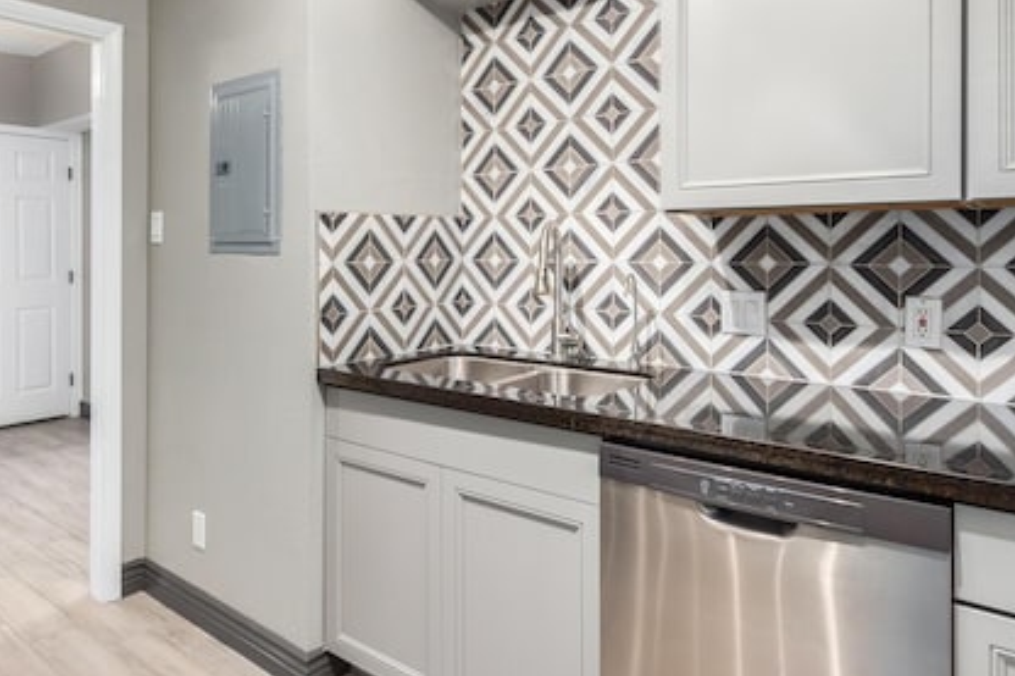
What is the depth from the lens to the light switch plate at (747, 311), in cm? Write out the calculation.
Edge pixels: (744, 290), (744, 336)
Physical size across the line of sight: about 12.2 cm
Size in the image = 336 - 290 = 46 px
Focal length: about 790 px
Distance from the camera = focal length * physical size / size in the image = 790 * 12.2 / 46 = 209.5 cm
